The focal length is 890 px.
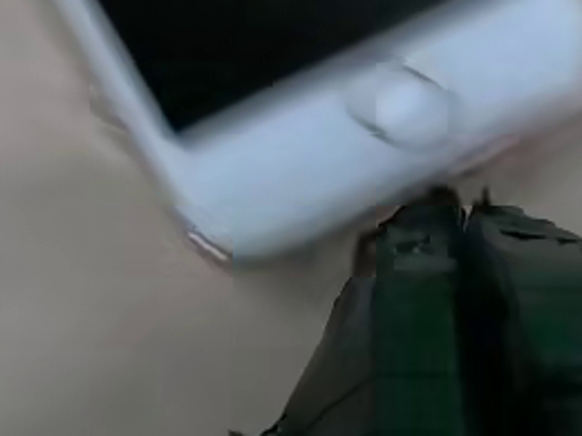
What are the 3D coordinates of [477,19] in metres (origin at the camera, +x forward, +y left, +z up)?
(0.114, -0.025, 0.026)

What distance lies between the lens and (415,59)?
11.2 centimetres

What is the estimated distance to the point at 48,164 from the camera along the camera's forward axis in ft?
0.365

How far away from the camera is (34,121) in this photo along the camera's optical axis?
0.113m

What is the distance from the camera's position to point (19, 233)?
109 mm

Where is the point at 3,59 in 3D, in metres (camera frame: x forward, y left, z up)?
(0.115, 0.037, 0.020)

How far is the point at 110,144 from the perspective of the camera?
0.367 ft

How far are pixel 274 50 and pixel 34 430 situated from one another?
0.173ft

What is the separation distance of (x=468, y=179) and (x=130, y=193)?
1.65 inches

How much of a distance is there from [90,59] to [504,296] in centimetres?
6.6

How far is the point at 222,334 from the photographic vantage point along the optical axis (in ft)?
0.341

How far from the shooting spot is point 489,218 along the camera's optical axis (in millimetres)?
86

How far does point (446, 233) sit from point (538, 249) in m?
0.010

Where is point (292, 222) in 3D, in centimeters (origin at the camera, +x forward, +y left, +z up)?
(10.7, 0.0, 0.0)

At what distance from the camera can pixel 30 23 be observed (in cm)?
11.7

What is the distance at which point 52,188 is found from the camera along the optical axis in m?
0.110
